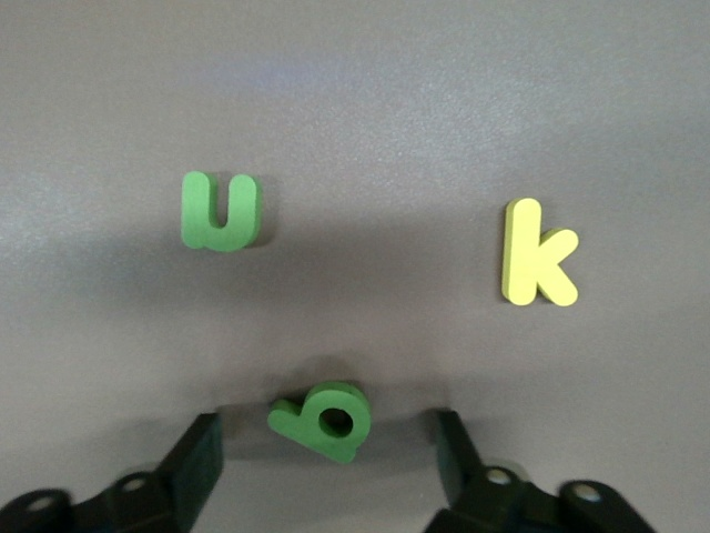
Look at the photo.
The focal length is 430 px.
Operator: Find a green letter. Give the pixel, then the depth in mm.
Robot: x=322, y=420, 146 mm
